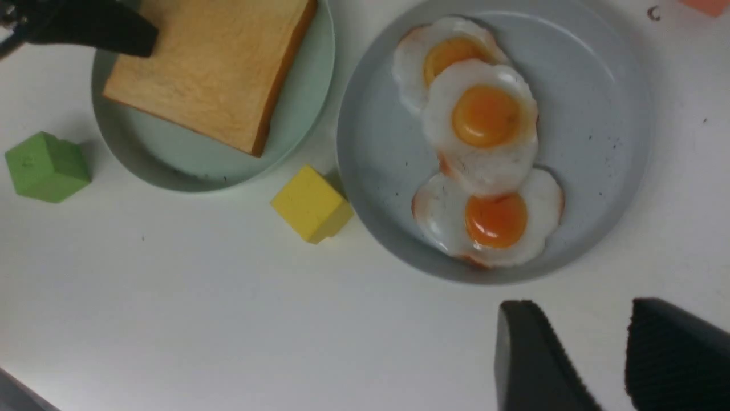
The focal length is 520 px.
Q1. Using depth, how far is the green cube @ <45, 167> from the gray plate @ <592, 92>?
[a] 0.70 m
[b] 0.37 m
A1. [b] 0.37 m

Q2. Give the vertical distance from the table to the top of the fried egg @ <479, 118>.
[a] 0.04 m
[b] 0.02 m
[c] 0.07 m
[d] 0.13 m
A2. [b] 0.02 m

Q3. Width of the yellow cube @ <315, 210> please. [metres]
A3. 0.05 m

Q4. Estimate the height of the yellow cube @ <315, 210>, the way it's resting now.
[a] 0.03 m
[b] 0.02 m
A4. [a] 0.03 m

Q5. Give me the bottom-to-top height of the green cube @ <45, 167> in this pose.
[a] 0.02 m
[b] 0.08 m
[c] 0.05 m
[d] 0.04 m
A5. [d] 0.04 m

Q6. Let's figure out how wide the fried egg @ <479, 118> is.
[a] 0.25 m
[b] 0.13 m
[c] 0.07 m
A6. [c] 0.07 m

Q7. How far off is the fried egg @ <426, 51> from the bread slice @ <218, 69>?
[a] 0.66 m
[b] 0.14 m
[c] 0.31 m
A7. [b] 0.14 m

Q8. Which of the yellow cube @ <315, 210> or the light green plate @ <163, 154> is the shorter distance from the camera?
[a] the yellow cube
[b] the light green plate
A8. [a] the yellow cube

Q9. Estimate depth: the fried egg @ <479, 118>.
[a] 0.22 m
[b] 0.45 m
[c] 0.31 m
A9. [c] 0.31 m

